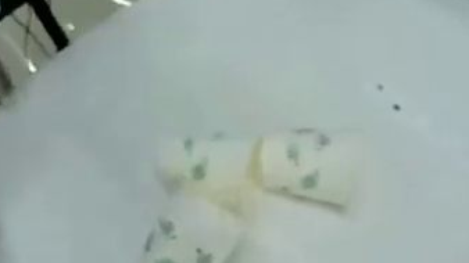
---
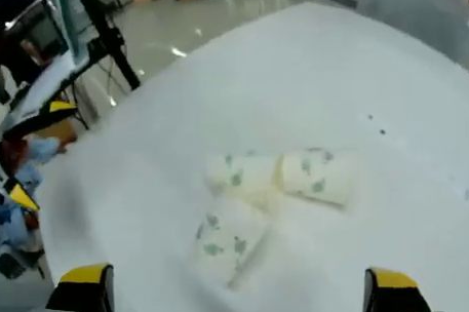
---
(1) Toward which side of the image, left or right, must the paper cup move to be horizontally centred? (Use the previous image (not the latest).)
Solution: left
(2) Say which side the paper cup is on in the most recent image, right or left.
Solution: right
